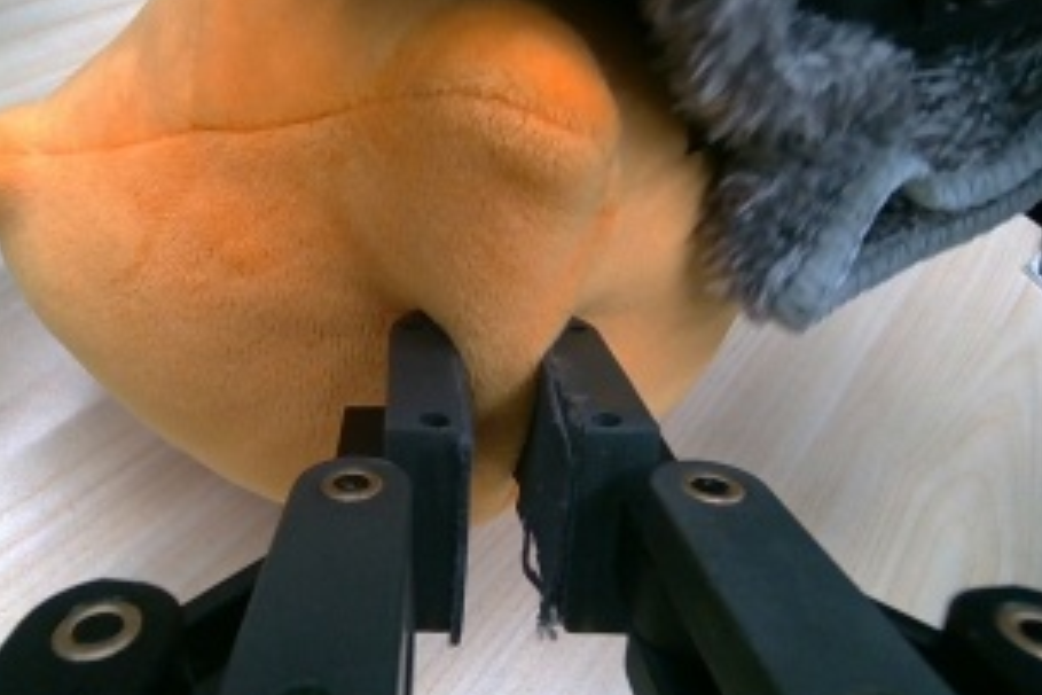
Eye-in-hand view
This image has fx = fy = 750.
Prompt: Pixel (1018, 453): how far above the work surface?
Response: about 0.0cm

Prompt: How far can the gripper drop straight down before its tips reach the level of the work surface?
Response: about 7.1cm

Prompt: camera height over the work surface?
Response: about 16.1cm

